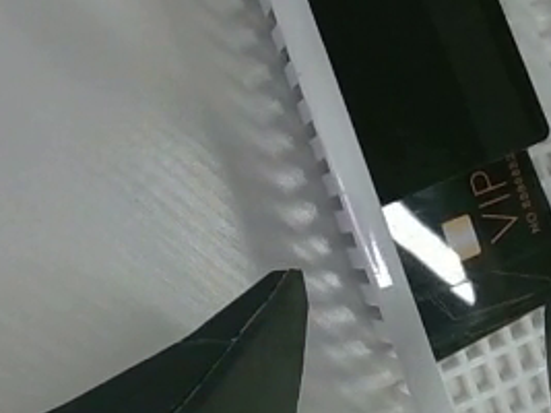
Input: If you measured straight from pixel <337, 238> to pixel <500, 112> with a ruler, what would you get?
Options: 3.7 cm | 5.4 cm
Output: 5.4 cm
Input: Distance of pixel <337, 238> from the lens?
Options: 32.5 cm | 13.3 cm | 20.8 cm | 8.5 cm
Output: 20.8 cm
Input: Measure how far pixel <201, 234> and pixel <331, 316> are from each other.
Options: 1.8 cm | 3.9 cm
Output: 3.9 cm
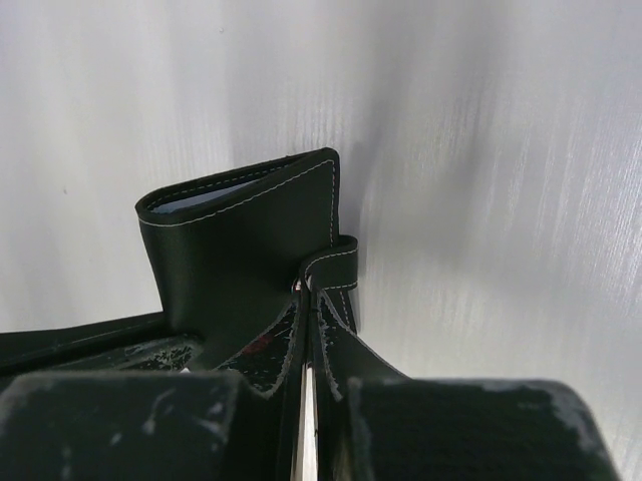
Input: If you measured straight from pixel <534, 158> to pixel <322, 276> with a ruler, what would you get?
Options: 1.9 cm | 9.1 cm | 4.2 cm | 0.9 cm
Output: 9.1 cm
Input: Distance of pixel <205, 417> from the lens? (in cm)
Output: 3.1 cm
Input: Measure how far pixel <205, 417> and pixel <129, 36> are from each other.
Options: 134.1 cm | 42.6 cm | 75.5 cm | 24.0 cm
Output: 24.0 cm
